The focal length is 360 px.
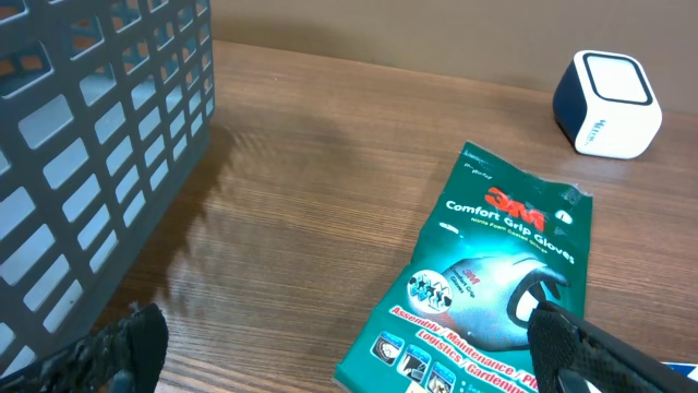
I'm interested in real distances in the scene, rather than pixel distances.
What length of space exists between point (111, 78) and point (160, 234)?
0.139m

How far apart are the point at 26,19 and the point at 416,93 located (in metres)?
0.453

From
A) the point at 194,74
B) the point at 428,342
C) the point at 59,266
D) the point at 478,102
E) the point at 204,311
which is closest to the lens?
the point at 59,266

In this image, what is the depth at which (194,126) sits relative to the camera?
0.317 m

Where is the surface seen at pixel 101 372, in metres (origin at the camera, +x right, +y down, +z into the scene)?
(-0.049, 0.035, 0.069)

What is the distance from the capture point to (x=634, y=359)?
6.7cm

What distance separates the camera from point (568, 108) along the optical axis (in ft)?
1.490

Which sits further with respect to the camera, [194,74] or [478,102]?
[478,102]

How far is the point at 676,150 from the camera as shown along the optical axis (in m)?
0.468

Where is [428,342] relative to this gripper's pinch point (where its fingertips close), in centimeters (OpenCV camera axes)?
(5.0, 5.7, 12.5)

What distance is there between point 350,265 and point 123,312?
0.537 feet

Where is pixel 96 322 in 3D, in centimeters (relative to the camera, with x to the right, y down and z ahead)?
(-16.8, 8.3, 23.3)

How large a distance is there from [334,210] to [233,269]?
0.104 metres

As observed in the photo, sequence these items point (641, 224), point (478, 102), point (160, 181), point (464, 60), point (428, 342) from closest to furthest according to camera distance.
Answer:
1. point (428, 342)
2. point (160, 181)
3. point (641, 224)
4. point (478, 102)
5. point (464, 60)

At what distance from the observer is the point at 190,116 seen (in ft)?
0.994

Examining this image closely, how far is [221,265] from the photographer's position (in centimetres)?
27.4

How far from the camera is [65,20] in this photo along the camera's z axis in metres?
0.148

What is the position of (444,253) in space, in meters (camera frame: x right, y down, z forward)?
(0.074, 0.044, 0.276)

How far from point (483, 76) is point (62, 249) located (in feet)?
1.907

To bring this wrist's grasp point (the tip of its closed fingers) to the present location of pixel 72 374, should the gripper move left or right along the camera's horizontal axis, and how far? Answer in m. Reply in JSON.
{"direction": "left", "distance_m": 0.049}

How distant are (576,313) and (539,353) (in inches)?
8.33

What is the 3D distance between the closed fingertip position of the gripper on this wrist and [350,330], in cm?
16.2

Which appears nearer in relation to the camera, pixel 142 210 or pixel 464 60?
pixel 142 210

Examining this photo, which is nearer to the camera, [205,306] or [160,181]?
[205,306]

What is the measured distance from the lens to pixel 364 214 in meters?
0.329

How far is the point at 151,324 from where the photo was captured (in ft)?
0.280

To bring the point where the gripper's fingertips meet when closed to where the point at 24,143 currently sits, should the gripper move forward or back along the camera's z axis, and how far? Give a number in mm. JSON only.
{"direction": "forward", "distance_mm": 44}
